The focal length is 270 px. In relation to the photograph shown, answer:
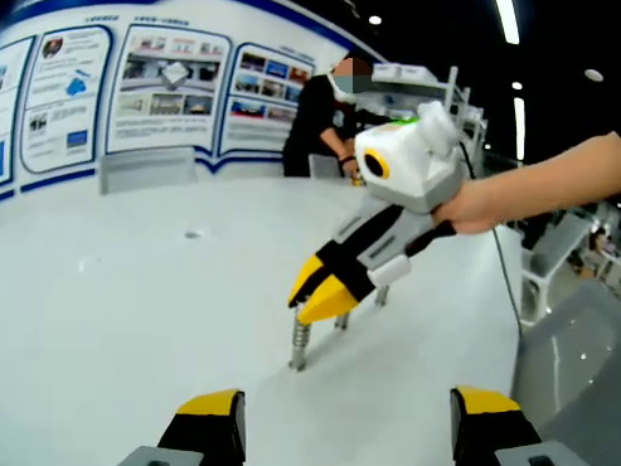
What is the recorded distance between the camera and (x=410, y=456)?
0.493 ft

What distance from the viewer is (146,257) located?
16.12 inches

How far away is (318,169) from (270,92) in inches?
51.47

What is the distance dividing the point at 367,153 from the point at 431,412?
245mm

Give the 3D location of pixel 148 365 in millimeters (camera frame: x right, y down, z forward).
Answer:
(-169, 124, 208)

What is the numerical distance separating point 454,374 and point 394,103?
402.7 centimetres

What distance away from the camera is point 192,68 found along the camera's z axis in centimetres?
172.7

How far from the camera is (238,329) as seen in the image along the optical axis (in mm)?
288

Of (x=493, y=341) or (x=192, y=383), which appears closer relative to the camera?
(x=192, y=383)

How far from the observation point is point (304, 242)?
1.872 feet

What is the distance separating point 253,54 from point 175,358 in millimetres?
2574

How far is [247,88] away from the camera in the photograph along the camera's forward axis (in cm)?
216.6

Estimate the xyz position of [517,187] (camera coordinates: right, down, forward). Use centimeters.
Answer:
(18.8, -5.0, 19.2)

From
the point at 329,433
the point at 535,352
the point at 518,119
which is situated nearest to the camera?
the point at 329,433

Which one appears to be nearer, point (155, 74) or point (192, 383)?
point (192, 383)

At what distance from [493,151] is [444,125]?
512.2 cm

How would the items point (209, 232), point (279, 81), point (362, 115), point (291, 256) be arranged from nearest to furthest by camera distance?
1. point (291, 256)
2. point (209, 232)
3. point (279, 81)
4. point (362, 115)

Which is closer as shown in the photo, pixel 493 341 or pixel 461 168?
pixel 461 168

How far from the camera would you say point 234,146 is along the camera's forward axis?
2336 millimetres

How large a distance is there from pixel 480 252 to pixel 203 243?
0.774 m

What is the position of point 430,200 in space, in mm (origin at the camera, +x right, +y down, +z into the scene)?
(88, -26, 185)

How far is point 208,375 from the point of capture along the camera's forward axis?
216 mm

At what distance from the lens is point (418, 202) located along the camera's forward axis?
187mm
